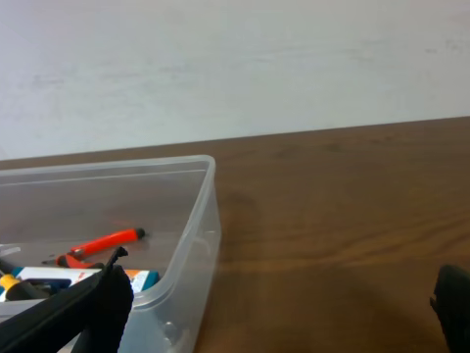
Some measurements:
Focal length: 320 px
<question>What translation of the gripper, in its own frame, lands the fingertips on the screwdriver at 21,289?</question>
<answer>21.3 cm left; 12.2 cm down; 12.3 cm forward</answer>
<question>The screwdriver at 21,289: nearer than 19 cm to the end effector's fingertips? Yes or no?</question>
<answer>no</answer>
